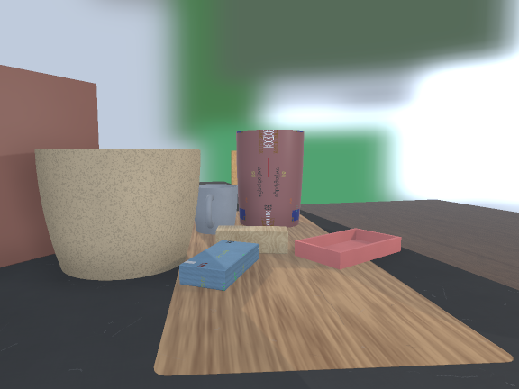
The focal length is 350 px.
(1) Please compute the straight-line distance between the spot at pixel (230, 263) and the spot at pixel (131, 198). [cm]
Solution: 11
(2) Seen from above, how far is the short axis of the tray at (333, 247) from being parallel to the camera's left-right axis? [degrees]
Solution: 50
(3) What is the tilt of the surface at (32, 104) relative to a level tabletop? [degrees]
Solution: 90
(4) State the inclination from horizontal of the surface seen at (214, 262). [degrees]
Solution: 0
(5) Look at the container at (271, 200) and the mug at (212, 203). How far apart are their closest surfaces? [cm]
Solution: 2
